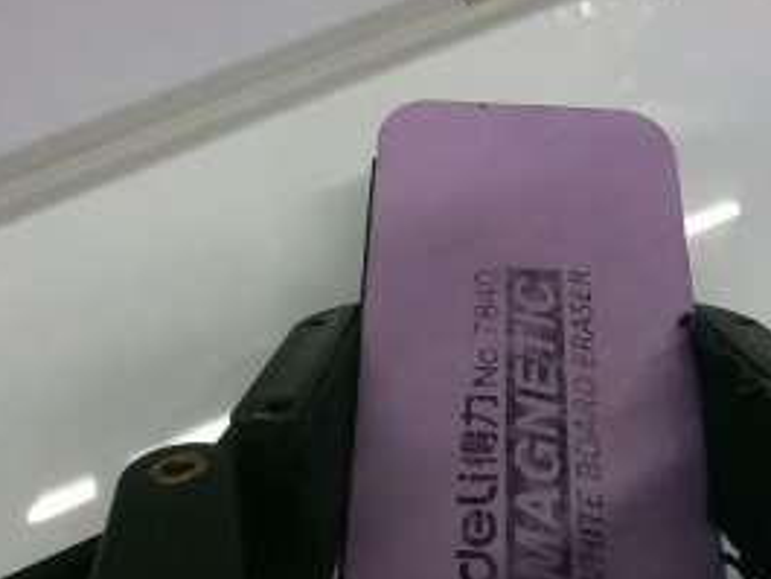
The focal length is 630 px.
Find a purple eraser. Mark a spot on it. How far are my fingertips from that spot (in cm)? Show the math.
Where the fingertips would meet: pixel (516, 374), depth ~ 11.4 cm
Purple eraser: pixel (533, 571), depth ~ 7.6 cm
Ahead = object depth - fingertip depth = 7.6 - 11.4 = -3.8 cm
Right of the fingertips ~ -0.1 cm
Down from the fingertips ~ 2.1 cm
Total distance = sqrt(ahead**2 + right**2 + down**2) = sqrt((-3.8)**2 + (-0.1)**2 + 2.1**2) = 4.3 cm
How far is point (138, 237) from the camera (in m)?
0.138
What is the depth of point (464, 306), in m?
0.088
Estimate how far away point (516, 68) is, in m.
0.150
